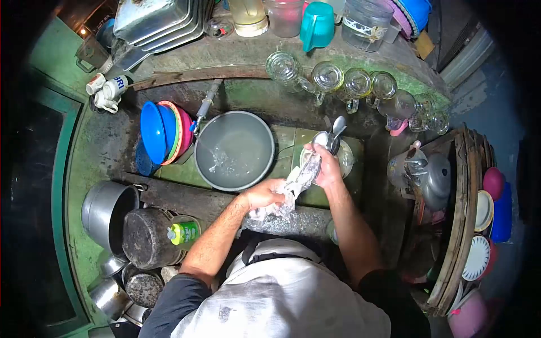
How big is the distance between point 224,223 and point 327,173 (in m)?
0.29

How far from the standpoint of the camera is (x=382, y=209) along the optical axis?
0.62m

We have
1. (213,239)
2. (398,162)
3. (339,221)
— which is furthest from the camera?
(398,162)

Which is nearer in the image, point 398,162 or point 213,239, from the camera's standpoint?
point 213,239

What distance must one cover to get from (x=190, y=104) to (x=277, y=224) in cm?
70.8

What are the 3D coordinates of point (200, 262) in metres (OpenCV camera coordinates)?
(-0.148, 0.190, 0.337)

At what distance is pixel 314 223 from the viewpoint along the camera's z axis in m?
0.66

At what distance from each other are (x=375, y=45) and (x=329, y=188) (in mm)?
444

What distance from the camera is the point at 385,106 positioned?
38.1 centimetres

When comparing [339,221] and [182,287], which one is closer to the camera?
[182,287]

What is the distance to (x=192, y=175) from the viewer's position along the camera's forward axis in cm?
96.0

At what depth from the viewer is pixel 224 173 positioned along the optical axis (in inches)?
30.33

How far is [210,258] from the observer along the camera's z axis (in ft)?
1.15

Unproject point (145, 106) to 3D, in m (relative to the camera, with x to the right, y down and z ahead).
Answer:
(-0.609, -0.361, 0.665)

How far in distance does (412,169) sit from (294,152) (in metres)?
0.59

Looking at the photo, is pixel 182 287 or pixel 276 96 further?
pixel 276 96

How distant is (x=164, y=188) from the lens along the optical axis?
0.74 meters

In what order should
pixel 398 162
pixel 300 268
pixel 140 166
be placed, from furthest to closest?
pixel 140 166 > pixel 398 162 > pixel 300 268

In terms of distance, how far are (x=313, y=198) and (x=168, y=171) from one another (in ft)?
2.94

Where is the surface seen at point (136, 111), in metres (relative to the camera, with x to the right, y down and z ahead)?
(-0.854, -0.439, 0.838)

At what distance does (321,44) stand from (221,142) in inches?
23.30

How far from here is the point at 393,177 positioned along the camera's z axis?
54.2 centimetres

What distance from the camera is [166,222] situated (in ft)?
2.25
